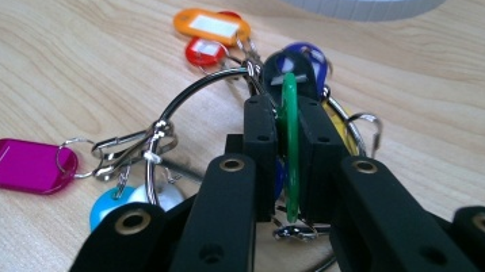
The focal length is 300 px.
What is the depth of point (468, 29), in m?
0.182
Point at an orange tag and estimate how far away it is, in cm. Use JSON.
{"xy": [212, 23], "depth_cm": 17.0}
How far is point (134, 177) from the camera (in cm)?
12.7
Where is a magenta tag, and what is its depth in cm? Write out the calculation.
Position in the image: (15, 165)
Edges: (19, 191), (27, 140)
Apparent size = sqrt((27 - 19)^2 + (191 - 140)^2) = 52 px
Actual size: about 2.3 cm
Depth = focal length * actual size / apparent size = 300 * 2.3 / 52 = 13.3 cm
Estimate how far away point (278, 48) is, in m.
0.170
